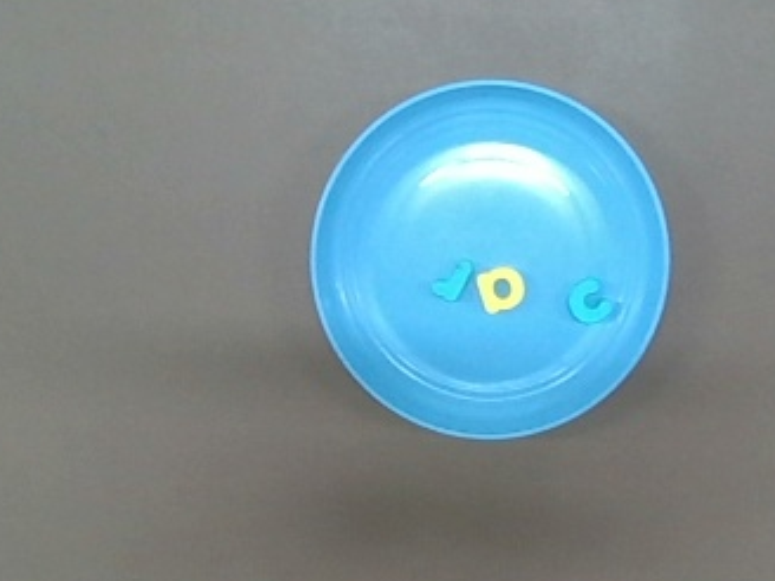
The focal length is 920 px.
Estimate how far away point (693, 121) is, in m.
0.51
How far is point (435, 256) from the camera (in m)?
0.52
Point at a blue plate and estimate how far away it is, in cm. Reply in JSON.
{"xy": [490, 253], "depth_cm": 52.3}
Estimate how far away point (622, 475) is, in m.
0.56
